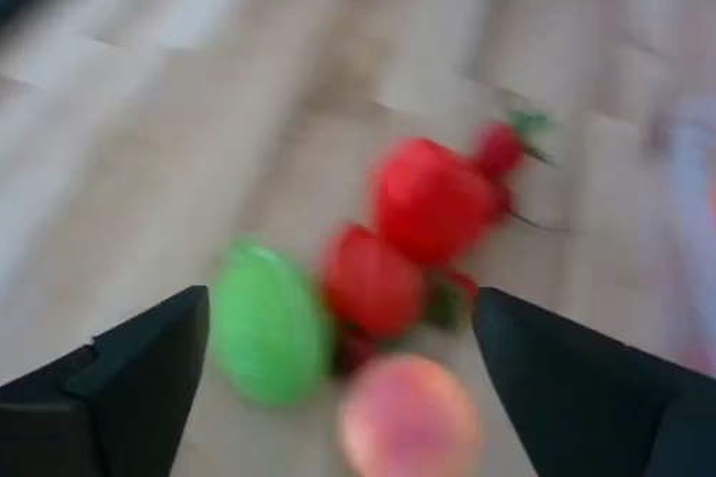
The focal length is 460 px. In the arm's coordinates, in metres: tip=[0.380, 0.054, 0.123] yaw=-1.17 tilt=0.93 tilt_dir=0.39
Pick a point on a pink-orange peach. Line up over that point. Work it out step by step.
Pink-orange peach: pixel (412, 432)
Going straight down, the gripper lands at: (321, 411)
Error right in the image ≈ 0.031 m
Error up in the image ≈ -0.015 m
Image right, in the arm's axes = (cos(yaw), sin(yaw)) = (cos(-1.17), sin(-1.17)) = (0.390, -0.921)
Image up, in the arm's axes = (-sin(yaw), cos(yaw)) = (0.921, 0.390)
Move = error right · image right + error up · image up = 0.031 · (0.390, -0.921) + (-0.015) · (0.921, 0.390) = (-0.002, -0.034) m
Target = tip + move = (0.380, 0.054) + (-0.002, -0.034) = (0.378, 0.020) m
Length of the move = √((-0.002)² + (-0.034)²) = 0.034 m
Lined up before moving (within 0.02 m)? 0.034 ≥ 0.02, so no
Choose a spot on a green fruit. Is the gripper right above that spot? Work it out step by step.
Green fruit: pixel (270, 342)
Going straight down, the gripper lands at: (321, 411)
Error right in the image ≈ -0.021 m
Error up in the image ≈ 0.018 m
Image right, in the arm's axes = (cos(yaw), sin(yaw)) = (cos(-1.17), sin(-1.17)) = (0.390, -0.921)
Image up, in the arm's axes = (-sin(yaw), cos(yaw)) = (0.921, 0.390)
Move = error right · image right + error up · image up = -0.021 · (0.390, -0.921) + 0.018 · (0.921, 0.390) = (0.008, 0.026) m
Target = tip + move = (0.380, 0.054) + (0.008, 0.026) = (0.388, 0.080) m
Length of the move = √(0.008² + 0.026²) = 0.027 m
Lined up (within 0.02 m)? 0.027 ≥ 0.02, so no
